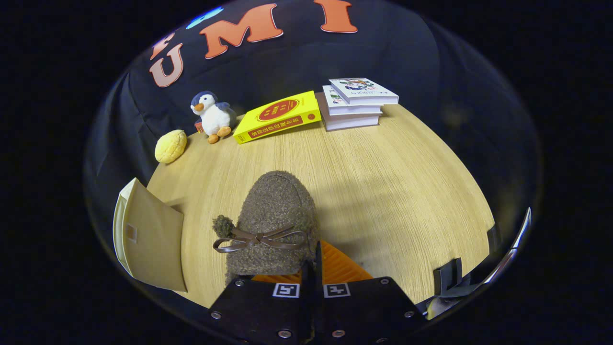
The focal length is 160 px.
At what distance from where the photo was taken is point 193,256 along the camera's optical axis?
0.229 metres

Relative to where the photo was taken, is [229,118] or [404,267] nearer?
[404,267]

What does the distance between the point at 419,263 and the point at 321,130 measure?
42.2cm

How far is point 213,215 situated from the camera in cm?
29.6

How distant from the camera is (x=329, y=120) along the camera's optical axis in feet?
1.280

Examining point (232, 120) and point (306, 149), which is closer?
point (306, 149)

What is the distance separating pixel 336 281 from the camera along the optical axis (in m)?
0.077

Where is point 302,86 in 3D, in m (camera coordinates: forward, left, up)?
(0.585, 0.040, 0.471)

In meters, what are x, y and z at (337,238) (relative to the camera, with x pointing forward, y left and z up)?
(0.228, -0.041, -0.108)

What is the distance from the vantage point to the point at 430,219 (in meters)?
0.209

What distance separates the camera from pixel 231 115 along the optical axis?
0.496m

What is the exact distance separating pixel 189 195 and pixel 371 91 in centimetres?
63.1

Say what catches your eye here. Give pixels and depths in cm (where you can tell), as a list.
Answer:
- wooden table (382, 182): 27.9 cm
- yellow book (278, 117): 39.9 cm
- beige box-like panel (151, 237)
- plush penguin (213, 115): 44.2 cm
- brown fuzzy shoe (275, 215): 12.9 cm
- yellow bun-shaped toy (171, 146)

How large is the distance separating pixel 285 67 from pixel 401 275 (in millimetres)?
822

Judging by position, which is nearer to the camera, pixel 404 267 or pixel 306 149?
pixel 404 267

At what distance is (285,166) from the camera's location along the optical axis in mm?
348

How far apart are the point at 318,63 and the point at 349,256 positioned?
0.745 meters

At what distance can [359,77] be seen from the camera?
1.761ft
